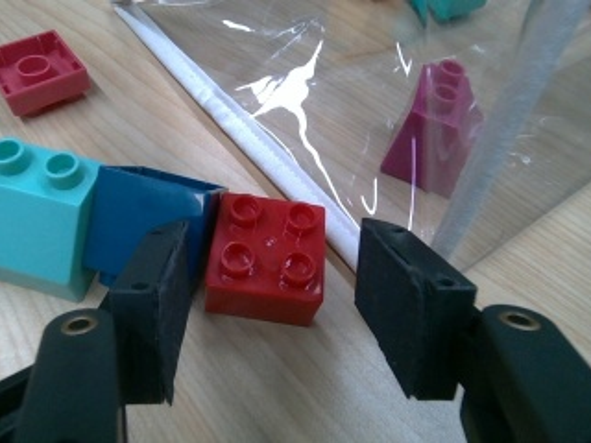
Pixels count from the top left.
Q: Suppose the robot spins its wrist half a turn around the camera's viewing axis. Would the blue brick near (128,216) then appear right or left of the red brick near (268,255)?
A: right
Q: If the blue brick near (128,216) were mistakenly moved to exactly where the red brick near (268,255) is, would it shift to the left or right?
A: right
